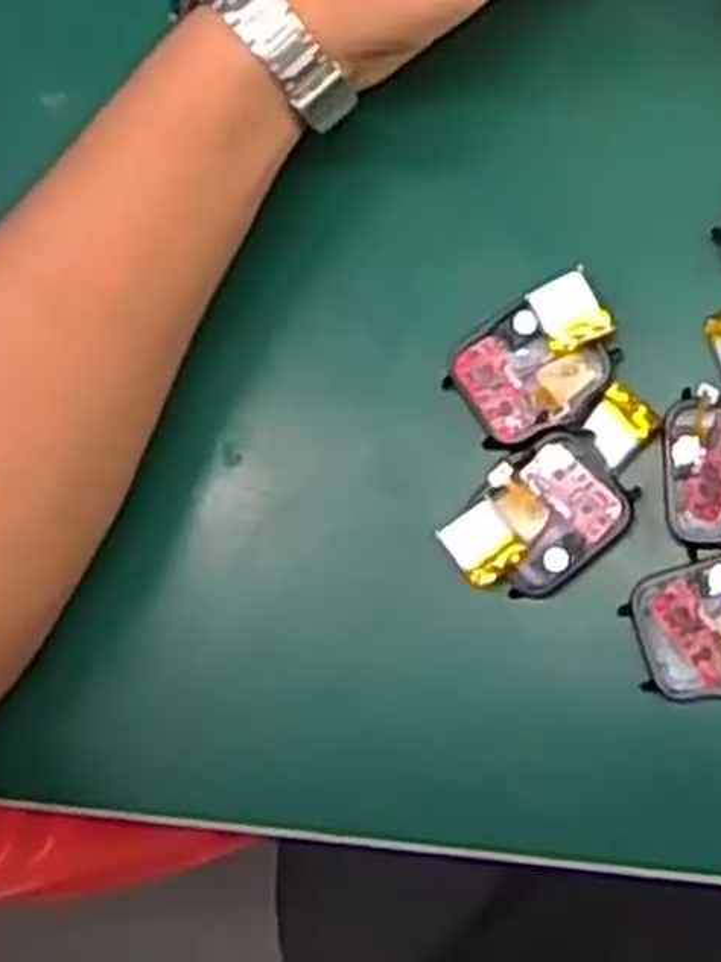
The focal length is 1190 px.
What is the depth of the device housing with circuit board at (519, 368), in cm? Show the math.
Edges: (471, 414), (611, 316)
Physical size: about 5.1 cm
Size in pixels = sqrt((611 - 471)^2 + (414 - 316)^2) = 171 px
Depth = focal length * physical size / size in pixels = 1190 * 5.1 / 171 = 35.5 cm
